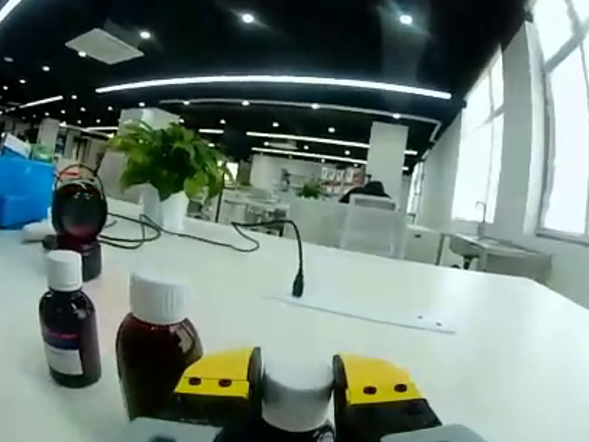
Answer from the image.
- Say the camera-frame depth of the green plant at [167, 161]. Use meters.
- The camera is 0.773 meters from the green plant at [167, 161].
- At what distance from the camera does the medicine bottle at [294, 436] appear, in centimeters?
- Its depth is about 9.3 centimeters.
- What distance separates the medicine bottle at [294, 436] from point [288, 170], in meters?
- Estimated: 5.196 meters.
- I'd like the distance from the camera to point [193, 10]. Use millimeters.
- The camera is 2666 millimeters from point [193, 10].
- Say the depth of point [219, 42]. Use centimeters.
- Estimated at 331.1 centimeters.
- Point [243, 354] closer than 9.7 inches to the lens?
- yep
